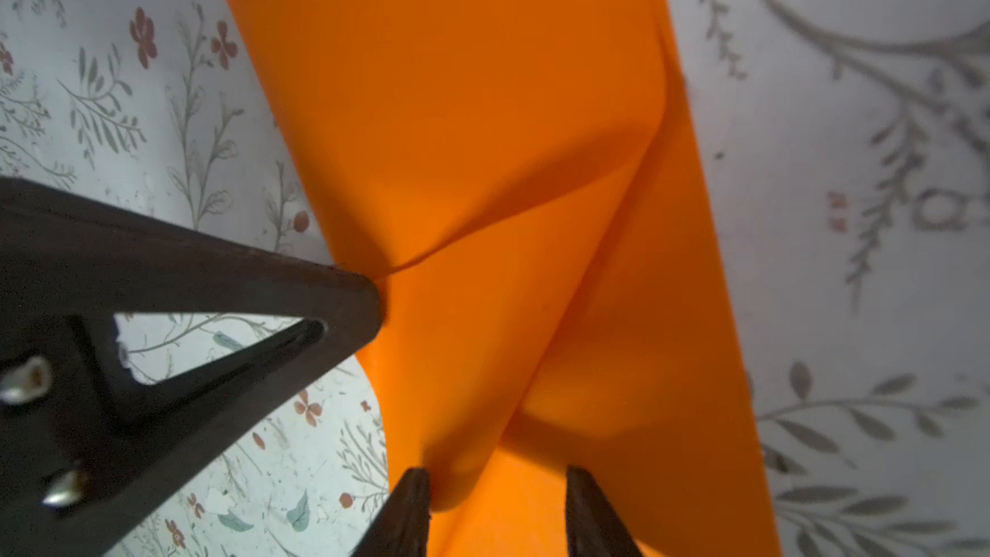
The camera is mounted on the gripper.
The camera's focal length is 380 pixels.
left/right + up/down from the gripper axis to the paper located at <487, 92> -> It's 0.1 centimetres to the left and 8.4 centimetres up in the gripper's frame.
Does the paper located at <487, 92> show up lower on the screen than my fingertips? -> No.
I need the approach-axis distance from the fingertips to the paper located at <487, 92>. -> I'd say 2.9 centimetres.
